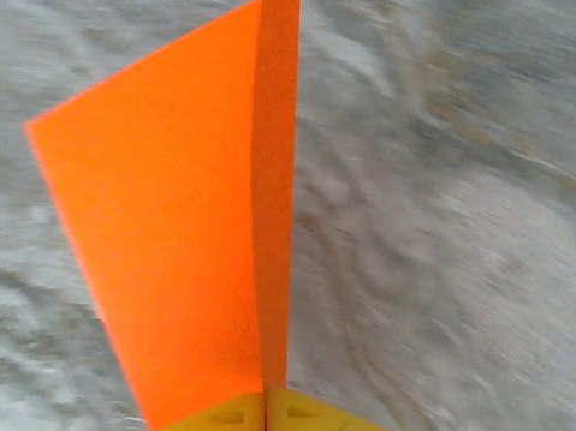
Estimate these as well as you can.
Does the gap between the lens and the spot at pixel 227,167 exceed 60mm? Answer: Yep
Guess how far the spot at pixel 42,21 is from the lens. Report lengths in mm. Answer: 260mm
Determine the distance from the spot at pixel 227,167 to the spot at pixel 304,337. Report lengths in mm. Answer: 119mm
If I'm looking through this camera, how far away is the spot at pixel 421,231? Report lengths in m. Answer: 0.200m
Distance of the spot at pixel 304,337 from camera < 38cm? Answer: Yep
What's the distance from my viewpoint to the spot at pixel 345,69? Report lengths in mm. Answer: 214mm
